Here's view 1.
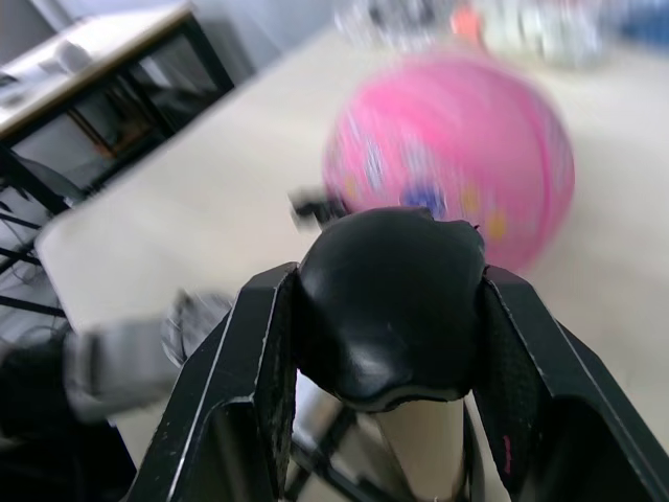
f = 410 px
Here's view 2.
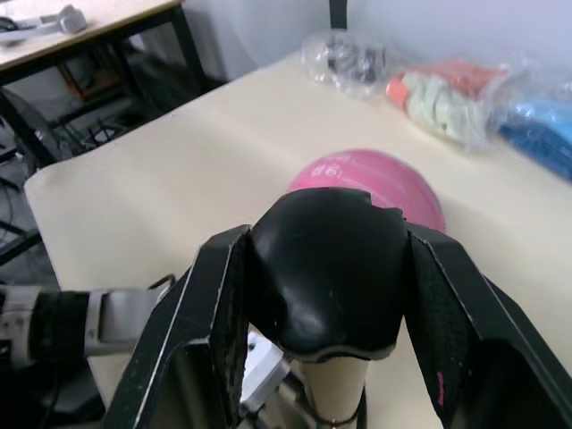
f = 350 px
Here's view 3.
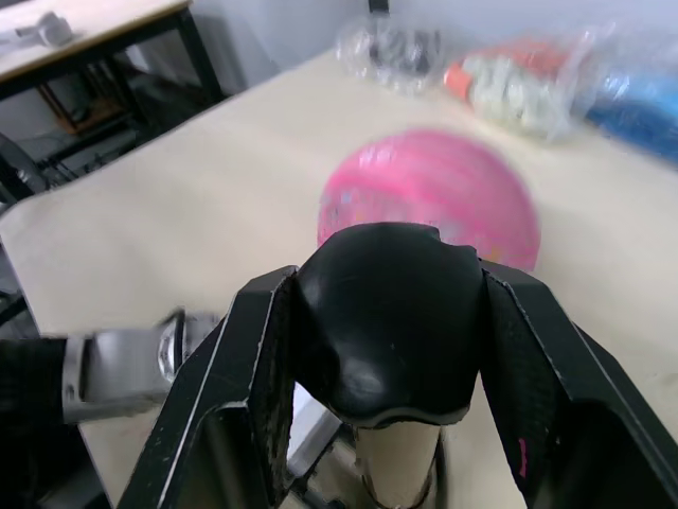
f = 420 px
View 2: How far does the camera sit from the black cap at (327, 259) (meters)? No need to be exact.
0.08
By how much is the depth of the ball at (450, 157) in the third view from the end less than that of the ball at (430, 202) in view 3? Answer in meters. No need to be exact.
0.04
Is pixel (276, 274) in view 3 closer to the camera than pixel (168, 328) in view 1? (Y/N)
Y.
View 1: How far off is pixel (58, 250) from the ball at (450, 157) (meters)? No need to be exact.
0.65
